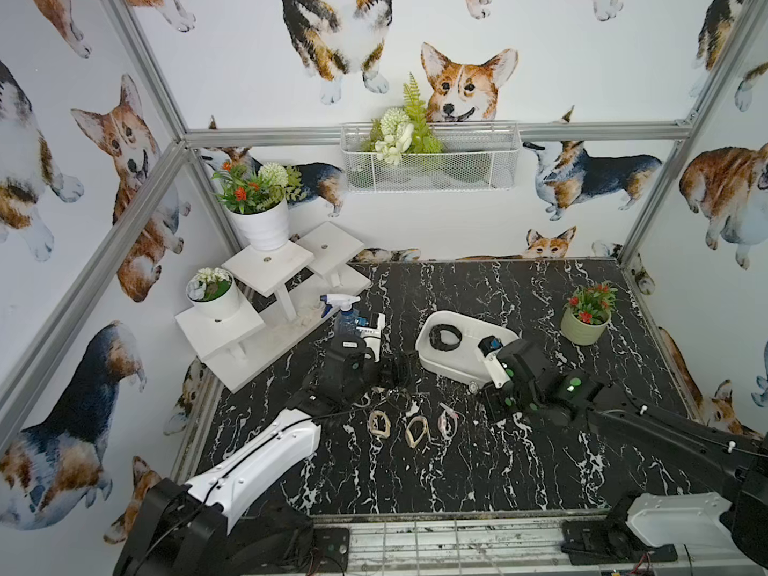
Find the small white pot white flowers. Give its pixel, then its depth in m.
(213, 292), 0.859 m
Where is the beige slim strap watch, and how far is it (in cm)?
(414, 442), 85.9 cm
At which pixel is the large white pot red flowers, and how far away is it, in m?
(256, 201), 0.853 m
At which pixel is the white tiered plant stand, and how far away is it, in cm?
(289, 281), 91.3 cm
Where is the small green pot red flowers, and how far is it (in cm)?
(586, 315), 98.0 cm
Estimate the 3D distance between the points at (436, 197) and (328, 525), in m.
0.824
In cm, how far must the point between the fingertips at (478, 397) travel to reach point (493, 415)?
11.2
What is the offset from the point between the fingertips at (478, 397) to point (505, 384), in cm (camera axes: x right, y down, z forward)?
3.5, -4.8, -9.9
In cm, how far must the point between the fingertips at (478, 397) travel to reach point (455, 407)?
12.9
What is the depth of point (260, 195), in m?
0.867
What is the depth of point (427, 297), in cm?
116.0
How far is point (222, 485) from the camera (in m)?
0.453
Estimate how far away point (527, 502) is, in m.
0.811
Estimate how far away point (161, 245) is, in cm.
87.1
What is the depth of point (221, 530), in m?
0.411
